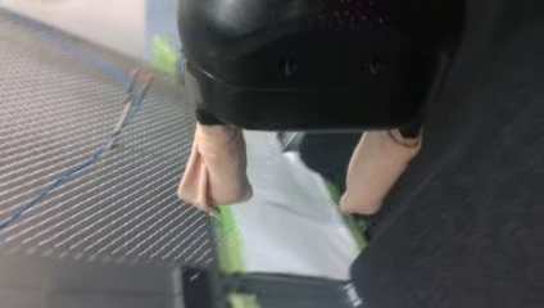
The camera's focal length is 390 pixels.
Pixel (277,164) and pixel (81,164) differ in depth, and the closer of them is pixel (81,164).
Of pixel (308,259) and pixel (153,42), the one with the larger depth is pixel (153,42).
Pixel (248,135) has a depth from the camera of 1101 mm.
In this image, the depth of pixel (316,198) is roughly 1048 mm.
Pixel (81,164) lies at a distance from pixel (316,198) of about 584 mm.
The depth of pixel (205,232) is 729 mm.
